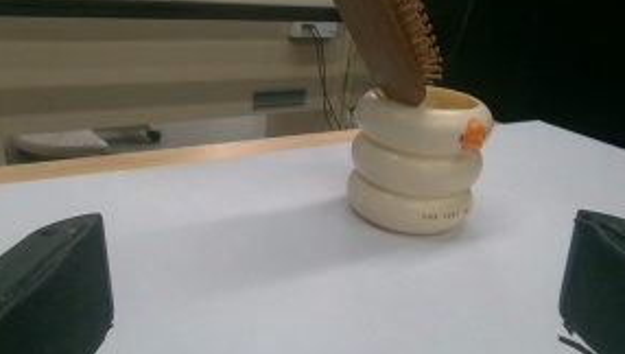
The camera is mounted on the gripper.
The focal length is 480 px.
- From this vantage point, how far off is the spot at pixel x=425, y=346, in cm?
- 26.0cm
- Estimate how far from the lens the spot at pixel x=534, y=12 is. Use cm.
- 157.9cm
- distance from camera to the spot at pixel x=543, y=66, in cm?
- 156.6cm
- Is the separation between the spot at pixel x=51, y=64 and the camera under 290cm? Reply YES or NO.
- YES
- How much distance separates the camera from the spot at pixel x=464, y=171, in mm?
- 359mm
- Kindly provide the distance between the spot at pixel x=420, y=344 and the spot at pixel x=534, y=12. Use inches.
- 62.7in
